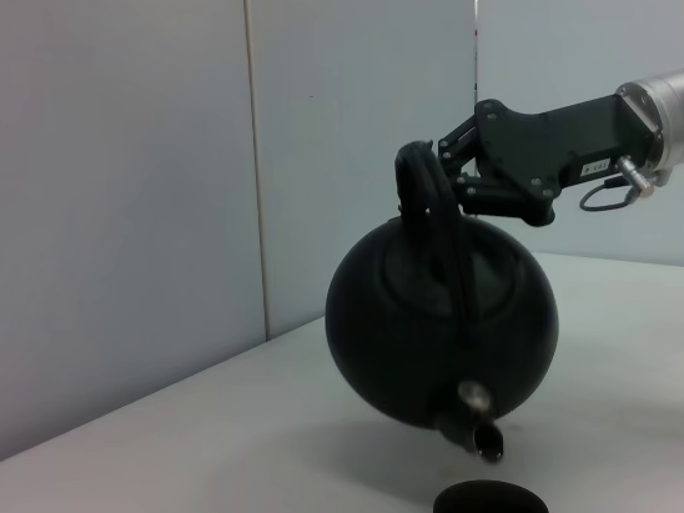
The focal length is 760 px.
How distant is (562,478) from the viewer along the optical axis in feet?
1.373

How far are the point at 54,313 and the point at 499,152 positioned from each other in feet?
0.992

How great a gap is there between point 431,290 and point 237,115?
0.306 metres

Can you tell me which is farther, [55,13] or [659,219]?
[659,219]

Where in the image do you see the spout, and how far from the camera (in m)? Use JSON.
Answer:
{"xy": [478, 429], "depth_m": 0.343}

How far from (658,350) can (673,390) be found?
0.079 metres

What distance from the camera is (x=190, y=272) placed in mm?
590

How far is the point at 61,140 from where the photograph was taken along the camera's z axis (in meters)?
0.492

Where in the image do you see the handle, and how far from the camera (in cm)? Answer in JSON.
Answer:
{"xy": [428, 209], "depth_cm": 36.1}

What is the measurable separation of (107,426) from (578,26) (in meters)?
0.658

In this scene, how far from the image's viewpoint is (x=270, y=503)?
41.1cm

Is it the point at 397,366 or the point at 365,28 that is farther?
the point at 365,28

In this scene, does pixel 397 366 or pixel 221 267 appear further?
pixel 221 267

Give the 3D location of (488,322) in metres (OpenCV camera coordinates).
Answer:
(0.069, 0.031, 0.357)

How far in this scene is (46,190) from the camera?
1.599 ft

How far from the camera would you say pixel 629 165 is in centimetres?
42.3

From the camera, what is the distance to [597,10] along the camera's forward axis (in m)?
0.840

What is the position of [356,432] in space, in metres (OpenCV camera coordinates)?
(0.009, 0.112, 0.485)

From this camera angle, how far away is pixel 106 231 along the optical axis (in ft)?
1.726
